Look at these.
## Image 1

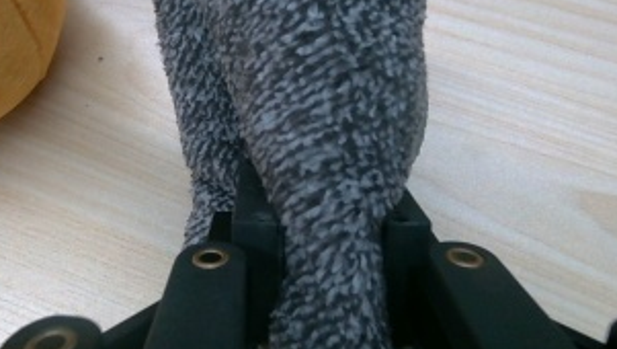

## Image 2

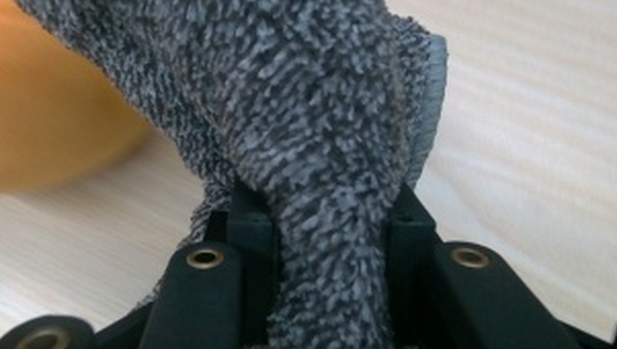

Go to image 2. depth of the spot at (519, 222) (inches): 7
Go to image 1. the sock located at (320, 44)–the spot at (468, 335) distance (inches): 2
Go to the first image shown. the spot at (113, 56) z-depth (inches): 6
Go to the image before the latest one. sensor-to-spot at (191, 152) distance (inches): 4
